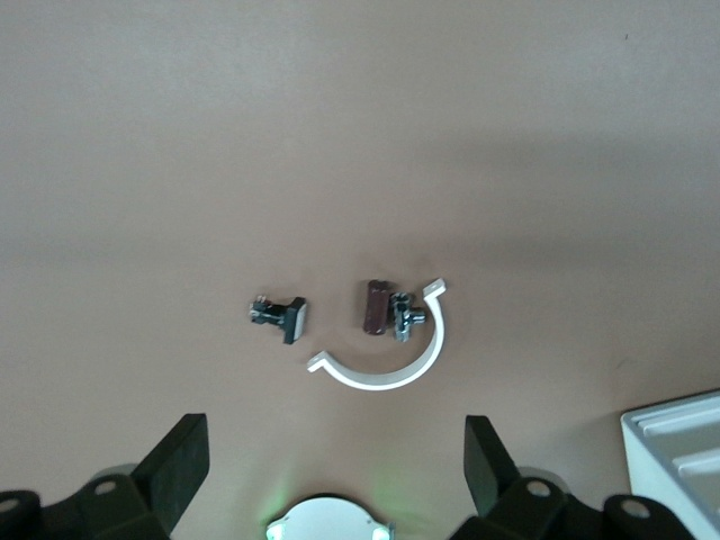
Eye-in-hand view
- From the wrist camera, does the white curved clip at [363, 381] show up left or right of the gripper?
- Right!
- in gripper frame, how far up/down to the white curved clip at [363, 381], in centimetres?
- Down by 11.0 cm.
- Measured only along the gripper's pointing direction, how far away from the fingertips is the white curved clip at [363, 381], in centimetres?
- 38.9 cm.
